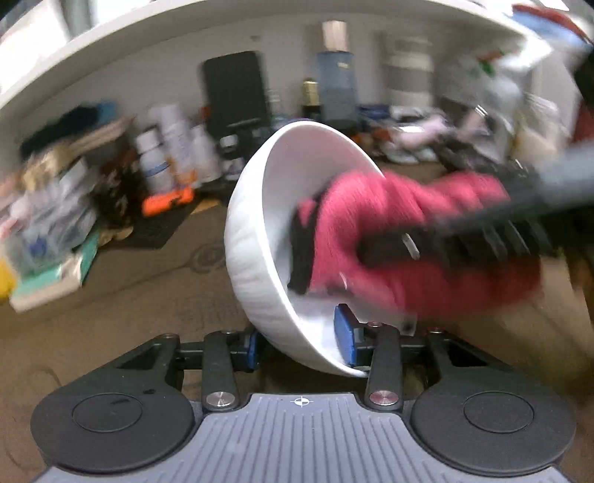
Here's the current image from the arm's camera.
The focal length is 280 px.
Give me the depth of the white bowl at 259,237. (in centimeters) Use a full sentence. Seen from the camera, the white bowl at 259,237 lies at a depth of 8.9 cm.
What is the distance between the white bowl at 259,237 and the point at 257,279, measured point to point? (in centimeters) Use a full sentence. The distance from the white bowl at 259,237 to the point at 257,279 is 1.4 cm.
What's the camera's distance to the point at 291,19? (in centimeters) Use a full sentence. The point at 291,19 is at a depth of 32.1 cm.
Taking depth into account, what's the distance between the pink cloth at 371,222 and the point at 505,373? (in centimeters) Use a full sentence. The 3D distance between the pink cloth at 371,222 and the point at 505,373 comes to 9.7 cm.
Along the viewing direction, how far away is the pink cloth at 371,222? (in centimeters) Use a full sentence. The picture puts the pink cloth at 371,222 at a depth of 13.7 cm.
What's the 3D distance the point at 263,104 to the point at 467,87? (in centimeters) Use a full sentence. The straight-line distance between the point at 263,104 and the point at 467,87 is 35.0 cm.
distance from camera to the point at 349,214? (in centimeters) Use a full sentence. The picture puts the point at 349,214 at a depth of 13.8 cm.
